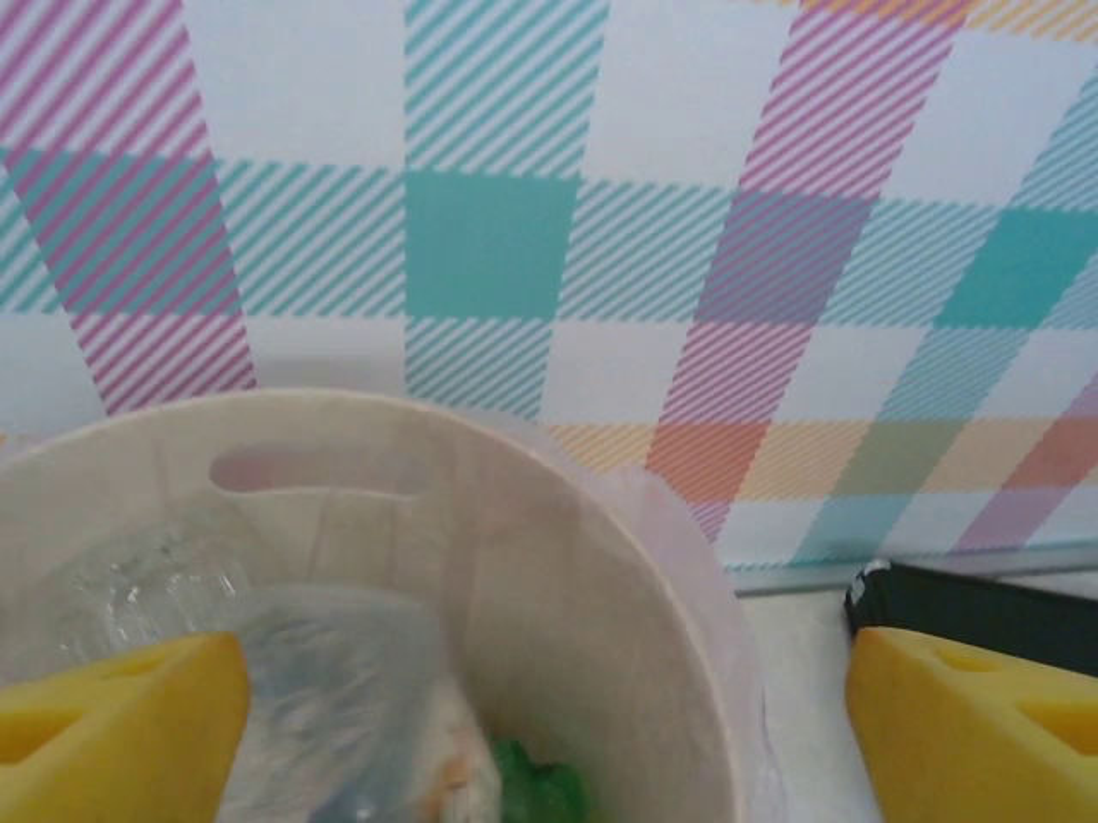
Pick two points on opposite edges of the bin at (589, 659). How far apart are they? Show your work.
Real span ≈ 24.5 cm
Edge pixels: (42, 446), (761, 698)
Span in the image = √((761 - 42)² + (698 - 446)²) = 762 px
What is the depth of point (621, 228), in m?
0.37
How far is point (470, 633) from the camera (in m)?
0.33
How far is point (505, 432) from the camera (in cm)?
25.8
